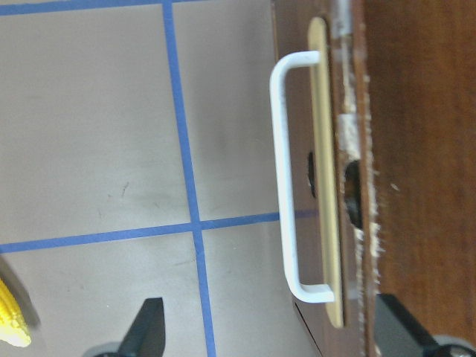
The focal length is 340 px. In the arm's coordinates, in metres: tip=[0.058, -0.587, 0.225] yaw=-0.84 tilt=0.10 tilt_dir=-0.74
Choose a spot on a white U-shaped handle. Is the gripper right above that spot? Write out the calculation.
White U-shaped handle: pixel (320, 293)
Spot straight below the gripper: (231, 210)
Error right in the image ~ 0.048 m
Error up in the image ~ -0.028 m
Image right, in the arm's axes = (cos(yaw), sin(yaw)) = (cos(-0.84), sin(-0.84)) = (0.667, -0.745)
Image up, in the arm's axes = (-sin(yaw), cos(yaw)) = (0.745, 0.667)
Move = error right * image right + error up * image up = 0.048 * (0.667, -0.745) + (-0.028) * (0.745, 0.667) = (0.011, -0.054) m
New position = tip + move = (0.058, -0.587) + (0.011, -0.054) = (0.069, -0.641) m
Length of the move = sqrt(0.011**2 + (-0.054)**2) = 0.055 m
Lined up (within 0.02 m)? 0.055 >= 0.02, so no
